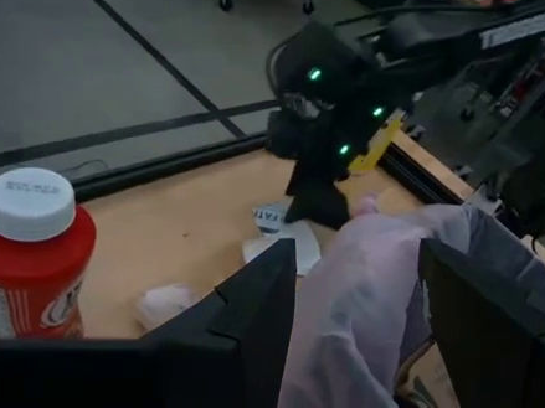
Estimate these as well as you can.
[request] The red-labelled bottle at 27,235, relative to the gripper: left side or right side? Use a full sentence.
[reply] Measured against the claw, the red-labelled bottle at 27,235 lies left.
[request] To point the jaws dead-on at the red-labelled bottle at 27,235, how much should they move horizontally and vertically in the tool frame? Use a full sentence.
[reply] In the gripper's frame, pointing the fingers straight at the red-labelled bottle at 27,235 calls for a shift of 17.0 cm left and 4.1 cm down.
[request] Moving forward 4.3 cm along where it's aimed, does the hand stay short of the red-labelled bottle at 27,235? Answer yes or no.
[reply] Yes
